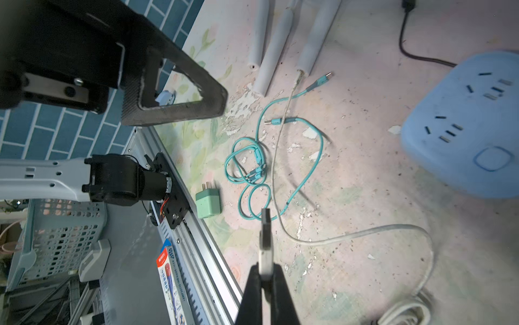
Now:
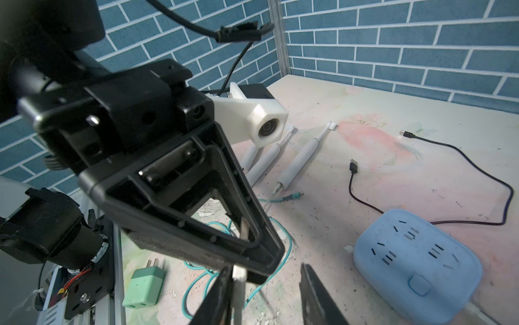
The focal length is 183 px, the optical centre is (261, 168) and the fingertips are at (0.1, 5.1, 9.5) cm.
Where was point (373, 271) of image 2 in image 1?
[425, 154]
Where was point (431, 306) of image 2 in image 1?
[506, 180]
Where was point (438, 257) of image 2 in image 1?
out of view
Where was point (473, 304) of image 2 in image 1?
out of view
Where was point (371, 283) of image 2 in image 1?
[421, 164]
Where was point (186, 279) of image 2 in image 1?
[235, 192]
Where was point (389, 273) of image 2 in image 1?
[447, 153]
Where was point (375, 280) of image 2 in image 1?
[426, 162]
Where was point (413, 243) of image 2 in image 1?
[496, 104]
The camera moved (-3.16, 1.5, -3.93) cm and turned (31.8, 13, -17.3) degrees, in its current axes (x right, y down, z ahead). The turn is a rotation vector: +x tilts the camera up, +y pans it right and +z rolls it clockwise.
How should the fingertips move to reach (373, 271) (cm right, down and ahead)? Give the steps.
Match in image 1: (425, 154)
Lens distortion: small, but non-square pixels can throw off triangulation
Depth by eye ≈ 20.6 cm
Right of the camera ≈ 12.6 cm
Down from the camera ≈ 10.9 cm
From the fingertips = (right, down, depth) - fingertips = (12.6, 10.9, 20.6) - (0.1, 5.1, 9.5) = (12.5, 5.8, 11.1) cm
Is that point where the fingertips would close? no
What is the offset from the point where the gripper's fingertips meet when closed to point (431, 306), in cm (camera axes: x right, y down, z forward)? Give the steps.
Match in image 1: (506, 180)
Lens distortion: small, but non-square pixels can throw off triangulation
Depth by eye ≈ 17.4 cm
Right of the camera ≈ 16.3 cm
Down from the camera ≈ 12.4 cm
From the fingertips = (right, down, depth) - fingertips = (16.3, 12.4, 17.4) - (0.1, 5.1, 9.5) = (16.2, 7.3, 7.9) cm
Is that point where the fingertips would close? no
